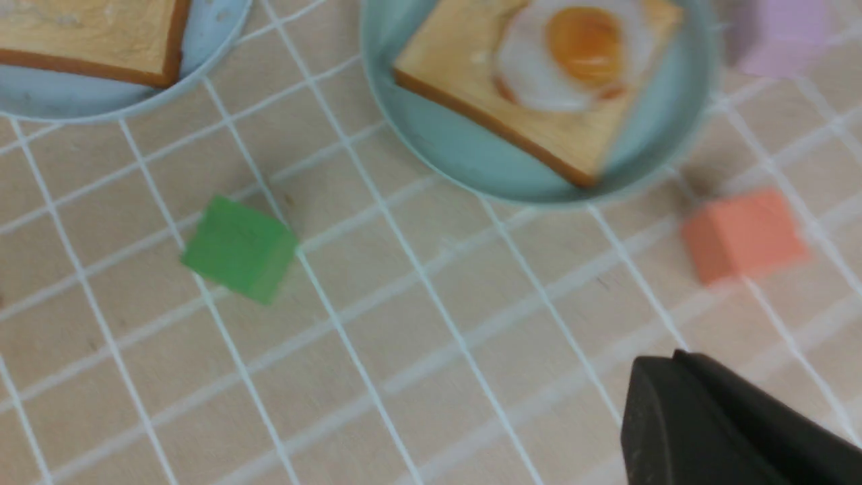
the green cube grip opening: 4.6 cm
